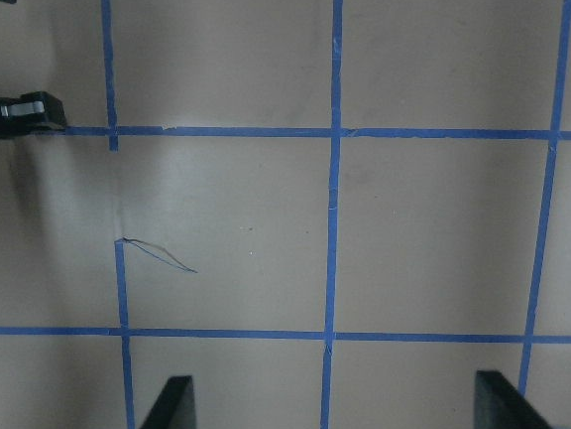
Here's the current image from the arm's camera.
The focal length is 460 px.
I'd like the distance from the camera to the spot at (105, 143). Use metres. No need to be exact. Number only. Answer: 0.52
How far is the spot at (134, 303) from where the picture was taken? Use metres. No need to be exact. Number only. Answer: 0.55
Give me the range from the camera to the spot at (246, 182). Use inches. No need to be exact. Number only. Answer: 21
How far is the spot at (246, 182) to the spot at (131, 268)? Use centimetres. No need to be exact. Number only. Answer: 17
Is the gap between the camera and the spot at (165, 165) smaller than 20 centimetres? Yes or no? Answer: no
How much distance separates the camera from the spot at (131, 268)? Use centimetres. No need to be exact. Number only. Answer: 55
